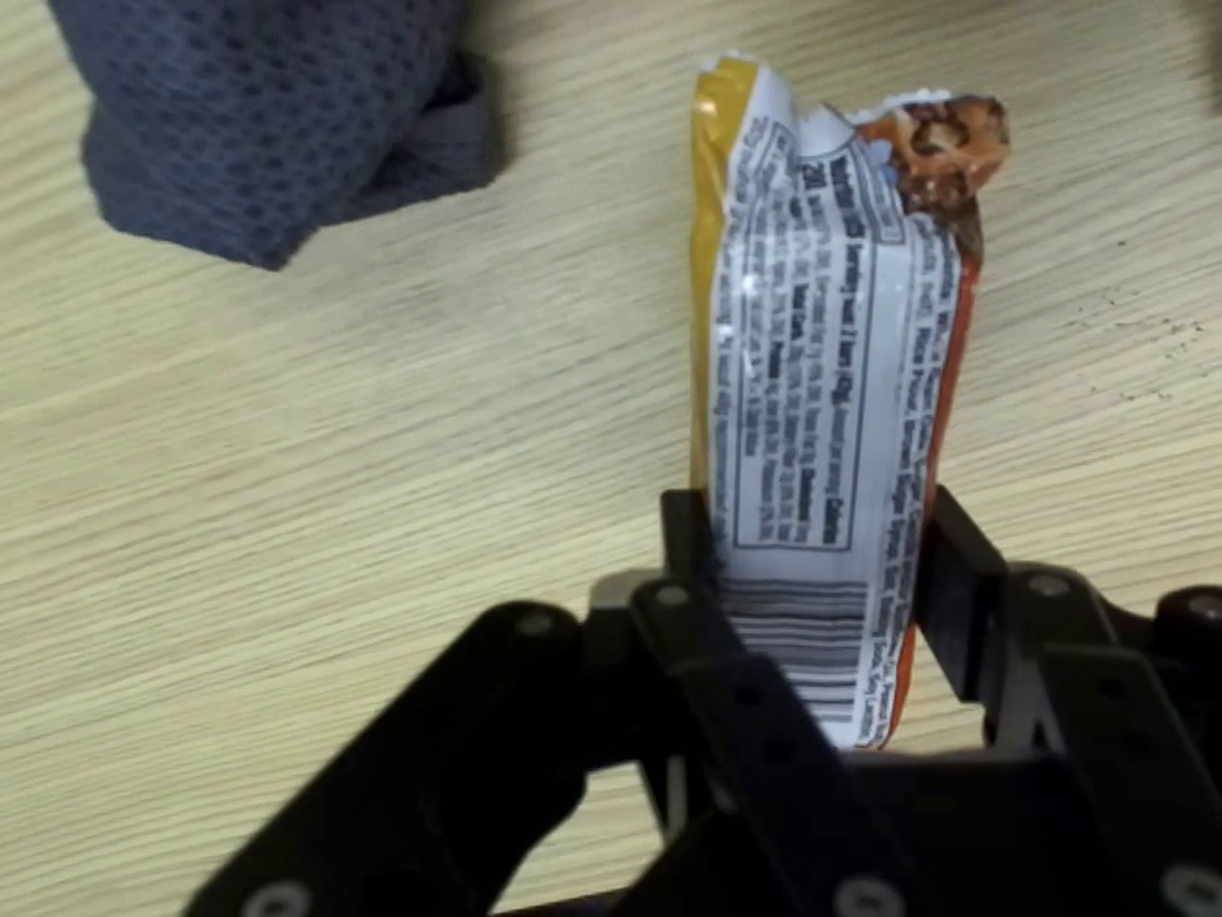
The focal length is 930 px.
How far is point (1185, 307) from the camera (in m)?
0.243
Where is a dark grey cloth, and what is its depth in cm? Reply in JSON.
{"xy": [292, 112], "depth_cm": 18.7}
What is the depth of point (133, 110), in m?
0.186
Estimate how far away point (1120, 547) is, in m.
0.271
